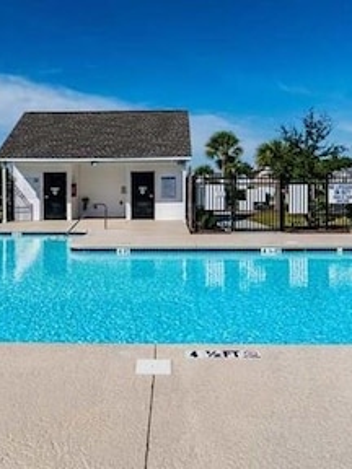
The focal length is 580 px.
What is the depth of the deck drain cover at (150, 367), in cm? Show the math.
Edge pixels: (135, 367), (171, 367)
Physical size ≈ 26.5 cm
Apparent size = 171 - 135 = 36 px
Depth = focal length * physical size / apparent size = 580 * 26.5 / 36 = 426.9 cm
